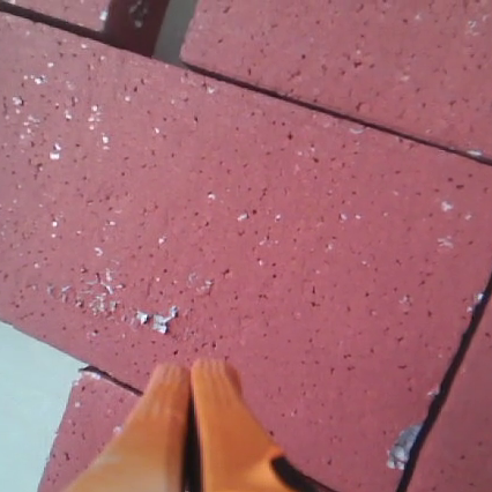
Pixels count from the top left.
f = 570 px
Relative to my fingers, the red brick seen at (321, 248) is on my right.
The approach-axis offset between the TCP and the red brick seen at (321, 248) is 8.2 centimeters.
